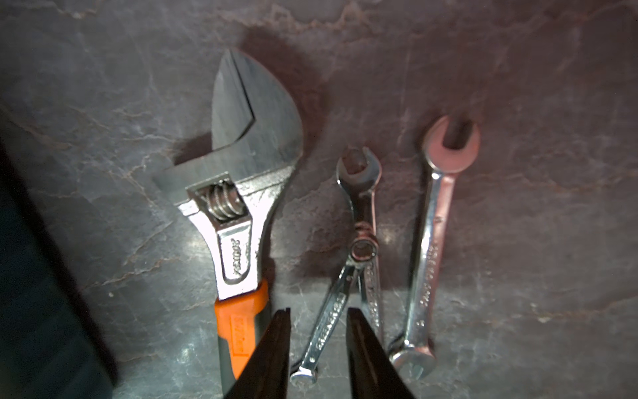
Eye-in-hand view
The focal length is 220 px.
[request] Along the gripper frame's vertical axis, how far is the small silver wrench seen at <413, 359> from where the gripper points? Tell me briefly.
[reply] About 3.5 cm down.
[request] If I wanted my jaws lined up with the small silver wrench seen at <413, 359>, how far would I slide sideways? Tell me briefly.
[reply] For the small silver wrench seen at <413, 359>: 5.0 cm right.
[request] How far is it, along the gripper's heading, from the fingertips to the small silver wrench seen at <413, 359>? Tell me briefly.
[reply] I'd say 0.7 cm.
